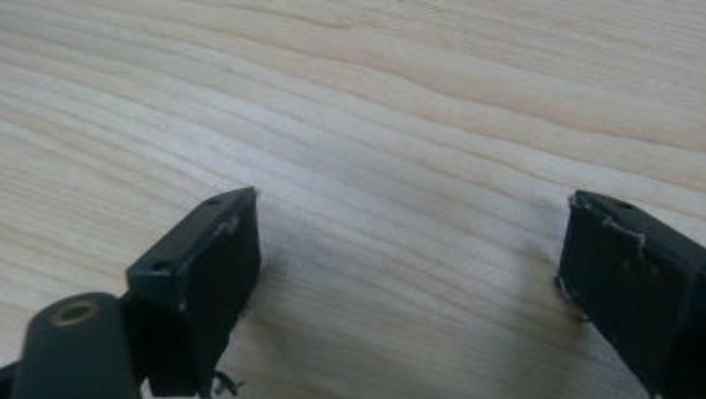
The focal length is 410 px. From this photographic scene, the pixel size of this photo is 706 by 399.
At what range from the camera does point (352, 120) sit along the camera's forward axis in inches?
4.96

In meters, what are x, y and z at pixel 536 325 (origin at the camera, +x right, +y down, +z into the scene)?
(0.044, 0.030, 0.097)

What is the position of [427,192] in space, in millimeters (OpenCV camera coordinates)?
(21, -2, 114)

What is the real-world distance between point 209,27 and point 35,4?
68mm

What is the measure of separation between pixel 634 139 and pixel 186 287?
12.8 cm

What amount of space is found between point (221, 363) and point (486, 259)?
0.069m

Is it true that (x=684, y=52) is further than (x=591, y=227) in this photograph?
Yes

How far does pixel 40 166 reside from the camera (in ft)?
0.399

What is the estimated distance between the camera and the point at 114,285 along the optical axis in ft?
0.342

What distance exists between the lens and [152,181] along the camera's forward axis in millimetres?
118

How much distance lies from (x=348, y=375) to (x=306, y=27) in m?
0.114

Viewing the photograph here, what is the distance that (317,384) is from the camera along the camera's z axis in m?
0.092

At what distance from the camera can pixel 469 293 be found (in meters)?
0.101

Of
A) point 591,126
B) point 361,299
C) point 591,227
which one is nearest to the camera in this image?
point 591,227

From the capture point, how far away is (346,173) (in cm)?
11.8

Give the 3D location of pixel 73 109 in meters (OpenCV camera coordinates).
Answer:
(-0.087, -0.028, 0.131)

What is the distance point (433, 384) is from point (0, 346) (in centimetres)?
10.0

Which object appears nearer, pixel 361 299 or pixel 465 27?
pixel 361 299

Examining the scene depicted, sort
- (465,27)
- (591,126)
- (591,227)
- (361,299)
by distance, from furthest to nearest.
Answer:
(465,27) > (591,126) > (361,299) > (591,227)

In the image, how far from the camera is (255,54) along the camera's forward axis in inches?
5.52

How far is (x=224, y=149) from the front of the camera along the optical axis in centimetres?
12.3

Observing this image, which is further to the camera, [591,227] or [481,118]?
[481,118]

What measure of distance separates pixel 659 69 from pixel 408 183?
97 mm
